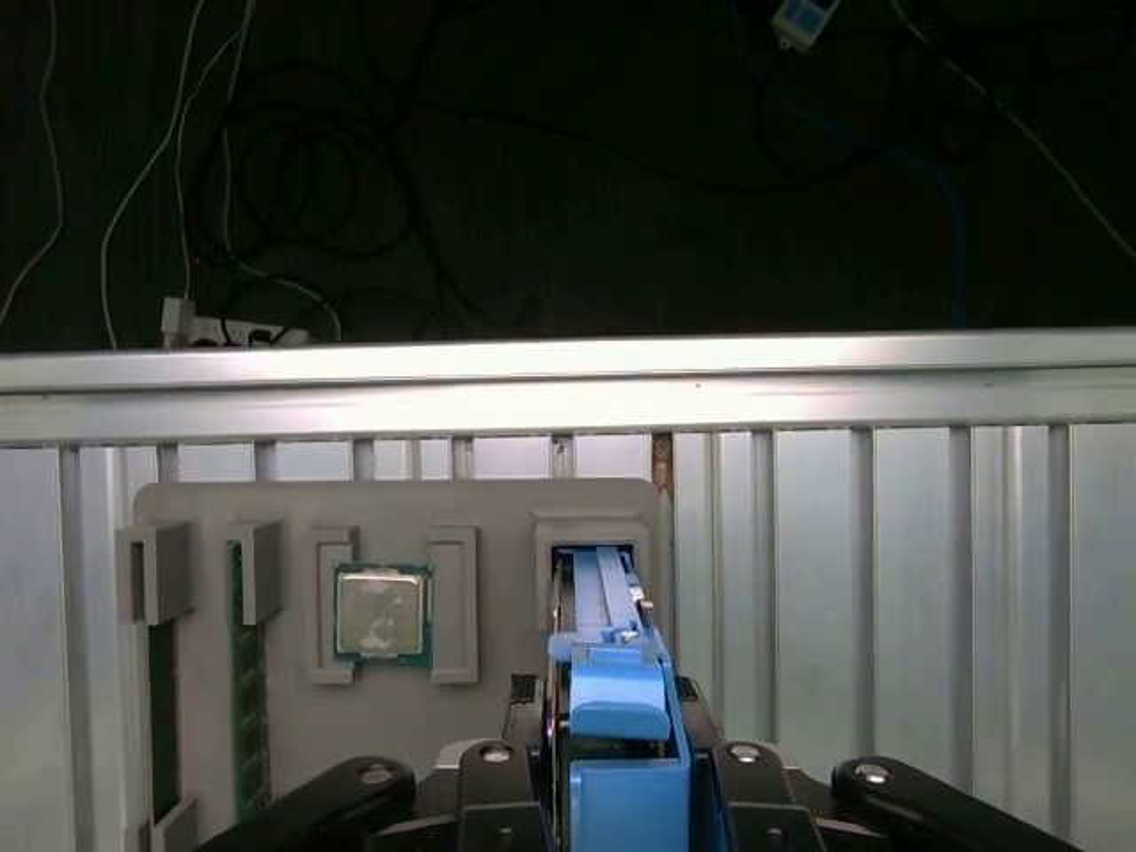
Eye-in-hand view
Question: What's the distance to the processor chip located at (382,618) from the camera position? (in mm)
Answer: 263 mm

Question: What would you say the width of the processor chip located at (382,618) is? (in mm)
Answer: 36 mm

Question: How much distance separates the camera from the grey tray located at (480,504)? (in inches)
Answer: 10.8 in

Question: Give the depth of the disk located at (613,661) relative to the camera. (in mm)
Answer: 129 mm

